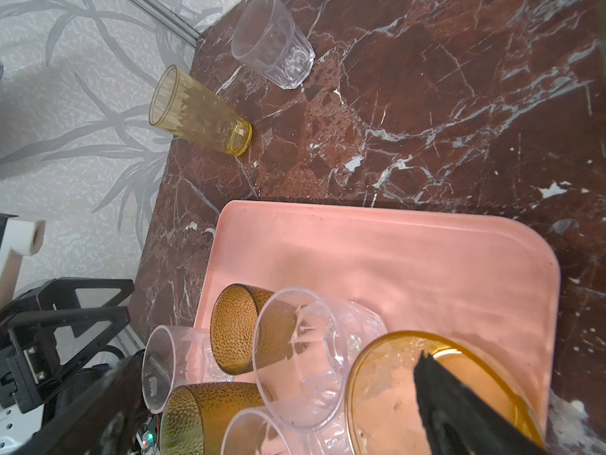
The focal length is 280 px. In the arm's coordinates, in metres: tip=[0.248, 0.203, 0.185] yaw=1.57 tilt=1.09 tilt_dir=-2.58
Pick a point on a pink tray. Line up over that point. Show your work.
Pink tray: pixel (457, 275)
Spot straight below the gripper: (383, 354)
Gap right in the picture ≈ 0.025 m
Gap up in the picture ≈ 0.047 m
Picture right, in the arm's axes = (cos(yaw), sin(yaw)) = (cos(1.57), sin(1.57)) = (0.001, 1.000)
Picture up, in the arm's axes = (-sin(yaw), cos(yaw)) = (-1.000, 0.001)
Move = gap right × picture right + gap up × picture up = 0.025 × (0.001, 1.000) + 0.047 × (-1.000, 0.001) = (-0.047, 0.025) m
Target = tip + move = (0.248, 0.203) + (-0.047, 0.025) = (0.201, 0.228) m
Distance to move = √((-0.047)² + 0.025²) = 0.053 m
Lined up already (within 0.02 m)? 0.053 ≥ 0.02, so no
